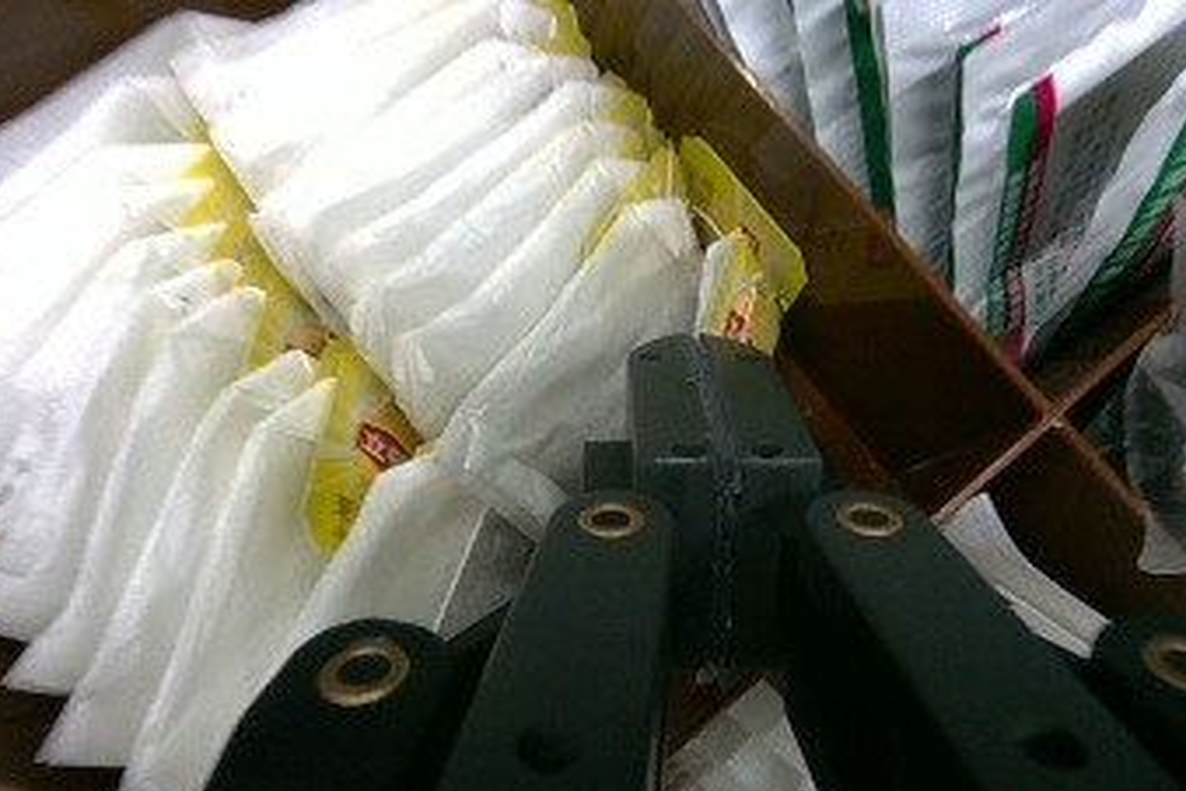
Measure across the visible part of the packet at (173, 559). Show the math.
Actual size ≈ 5.5 cm
Endpoints: (74, 764), (270, 361)
Size in the image = sqrt((270 - 74)^2 + (764 - 361)^2) = 448 px
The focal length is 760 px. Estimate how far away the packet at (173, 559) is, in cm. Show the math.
Depth = focal length * actual size / size in the image = 760 * 5.5 / 448 = 9.3 cm
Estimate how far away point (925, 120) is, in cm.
10.5
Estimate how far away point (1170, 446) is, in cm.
8.9
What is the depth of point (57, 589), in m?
0.10
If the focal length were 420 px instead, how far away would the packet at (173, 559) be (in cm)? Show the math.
Depth = focal length * actual size / size in the image = 420 * 5.5 / 448 = 5.2 cm
